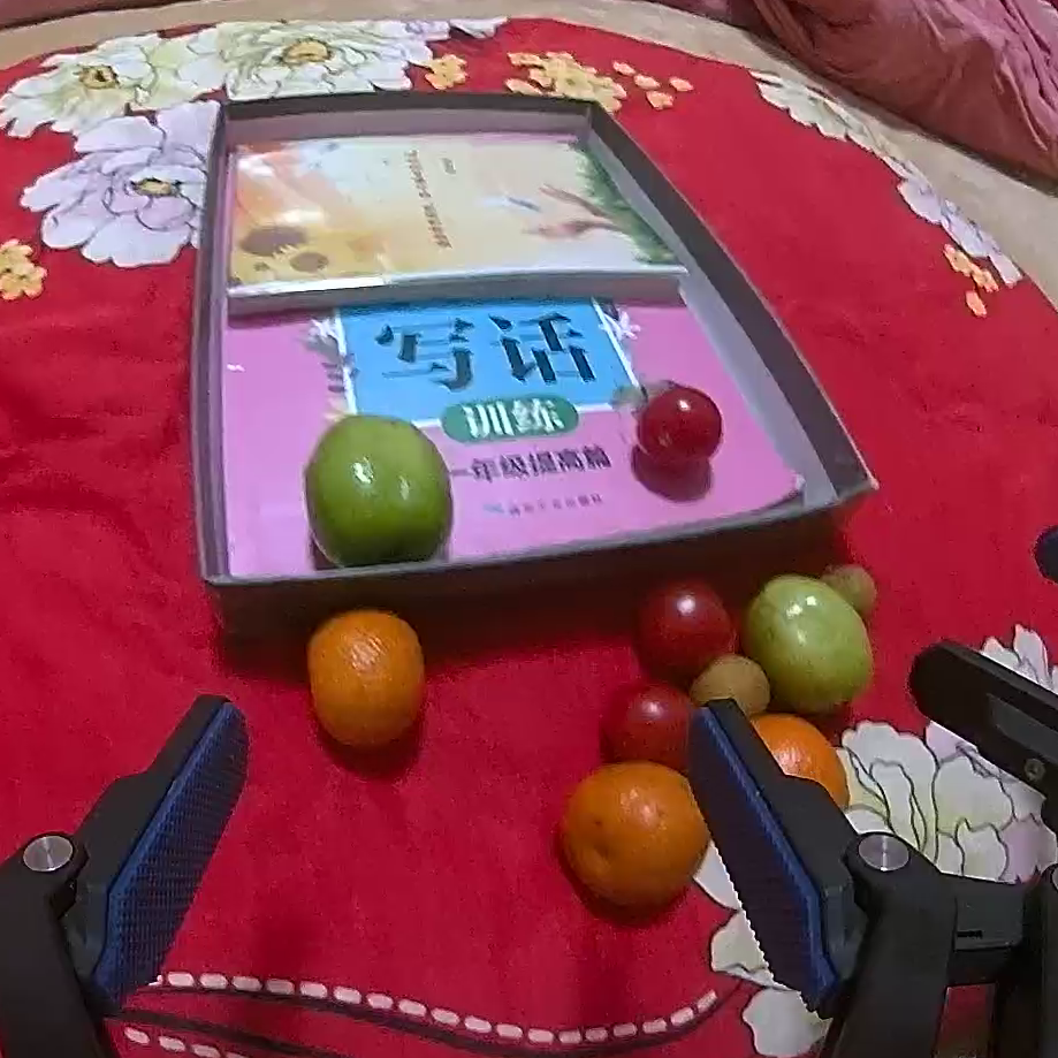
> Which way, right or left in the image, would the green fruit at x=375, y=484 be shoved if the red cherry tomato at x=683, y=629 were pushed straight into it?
left
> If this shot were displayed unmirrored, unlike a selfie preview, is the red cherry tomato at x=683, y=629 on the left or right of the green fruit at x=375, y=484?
right
